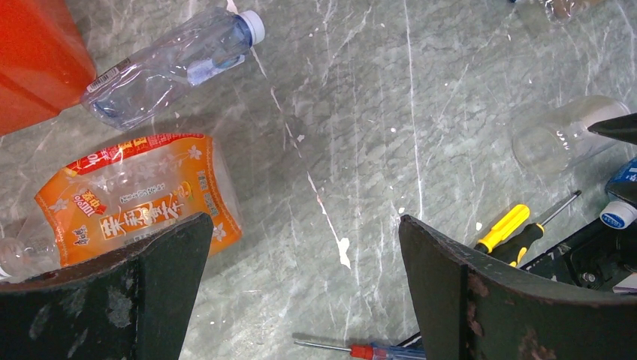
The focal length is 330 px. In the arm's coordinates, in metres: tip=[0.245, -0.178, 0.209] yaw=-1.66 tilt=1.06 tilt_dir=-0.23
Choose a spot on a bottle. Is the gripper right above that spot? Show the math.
Bottle: at (204, 46)
Spot straight below the gripper: (263, 226)
Offset right in the picture ≈ -0.065 m
Offset up in the picture ≈ 0.163 m
Picture right, in the arm's axes = (cos(yaw), sin(yaw)) = (cos(-1.66), sin(-1.66)) = (-0.089, -0.996)
Picture up, in the arm's axes = (-sin(yaw), cos(yaw)) = (0.996, -0.089)
Move = offset right × picture right + offset up × picture up = -0.065 × (-0.089, -0.996) + 0.163 × (0.996, -0.089) = (0.168, 0.050) m
Goal = tip + move = (0.245, -0.178) + (0.168, 0.050) = (0.413, -0.128) m
Distance to move = √(0.168² + 0.050²) = 0.175 m
Lined up (within 0.02 m)? 0.175 ≥ 0.02, so no
